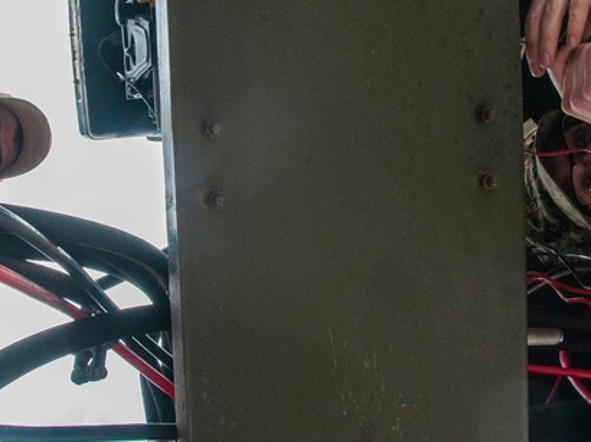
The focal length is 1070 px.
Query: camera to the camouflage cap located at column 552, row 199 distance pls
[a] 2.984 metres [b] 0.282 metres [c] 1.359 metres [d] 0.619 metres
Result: [c]
